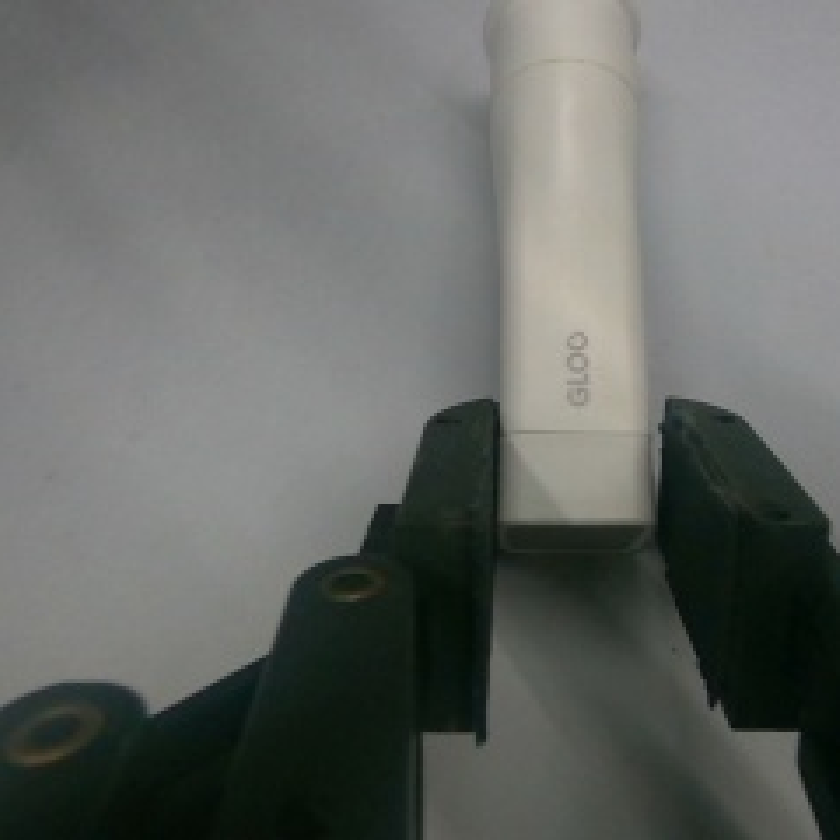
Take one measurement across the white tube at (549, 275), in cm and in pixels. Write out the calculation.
Actual size ≈ 1.6 cm
Edge pixels: (501, 277), (638, 273)
Size in the image = √((638 - 501)² + (277 - 273)²) = 137 px
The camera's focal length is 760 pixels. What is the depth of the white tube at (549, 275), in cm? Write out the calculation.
Depth = focal length × actual size / size in the image = 760 × 1.6 / 137 = 8.9 cm
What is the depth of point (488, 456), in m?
0.079
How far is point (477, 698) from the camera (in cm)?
7.1
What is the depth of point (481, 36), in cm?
14.4
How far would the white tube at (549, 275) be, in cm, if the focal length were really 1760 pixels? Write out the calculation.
Depth = focal length × actual size / size in the image = 1760 × 1.6 / 137 = 20.6 cm
